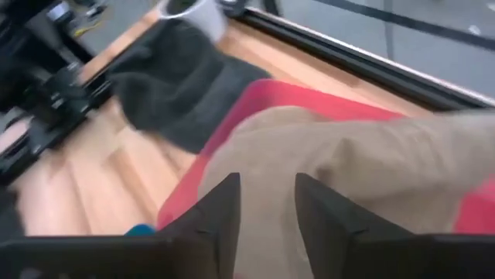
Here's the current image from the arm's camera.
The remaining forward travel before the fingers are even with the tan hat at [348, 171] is 5.9cm.
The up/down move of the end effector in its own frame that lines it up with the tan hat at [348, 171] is 2.5cm down.
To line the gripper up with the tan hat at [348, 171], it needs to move 6.1cm to the right.
